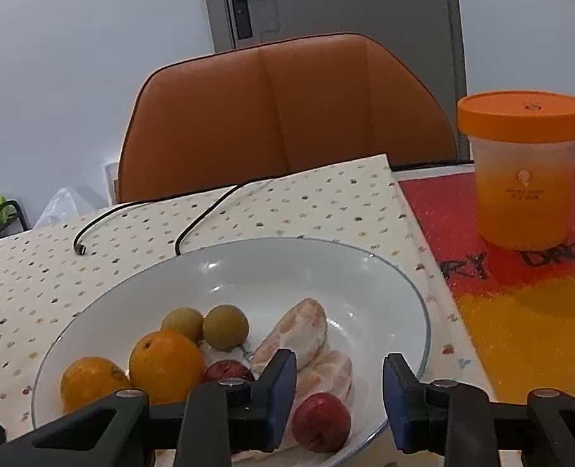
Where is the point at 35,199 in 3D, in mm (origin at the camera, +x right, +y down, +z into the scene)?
(-1051, -145, 1763)

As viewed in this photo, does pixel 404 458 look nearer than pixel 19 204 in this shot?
Yes

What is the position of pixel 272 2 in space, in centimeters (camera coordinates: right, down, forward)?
(-6.4, -77.9, 146.5)

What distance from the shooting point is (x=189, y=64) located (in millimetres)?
645

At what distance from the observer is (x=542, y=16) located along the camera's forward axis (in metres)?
0.917

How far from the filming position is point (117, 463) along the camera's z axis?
66 mm

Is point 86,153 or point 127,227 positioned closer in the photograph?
point 127,227

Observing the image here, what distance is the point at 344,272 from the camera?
0.884 feet

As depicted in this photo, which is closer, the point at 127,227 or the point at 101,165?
the point at 127,227

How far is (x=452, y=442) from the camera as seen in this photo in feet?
0.226

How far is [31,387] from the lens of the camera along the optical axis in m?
0.263

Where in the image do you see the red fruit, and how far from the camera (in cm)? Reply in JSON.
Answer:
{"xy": [321, 423], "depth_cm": 16.9}

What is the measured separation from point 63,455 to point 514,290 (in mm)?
276

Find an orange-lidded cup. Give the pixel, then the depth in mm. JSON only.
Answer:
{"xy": [524, 173], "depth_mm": 284}

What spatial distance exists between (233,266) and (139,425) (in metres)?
0.223

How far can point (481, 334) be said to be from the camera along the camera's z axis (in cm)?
24.5

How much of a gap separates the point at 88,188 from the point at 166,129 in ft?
4.294

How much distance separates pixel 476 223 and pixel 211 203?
27.2 centimetres

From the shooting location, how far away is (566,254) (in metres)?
0.296
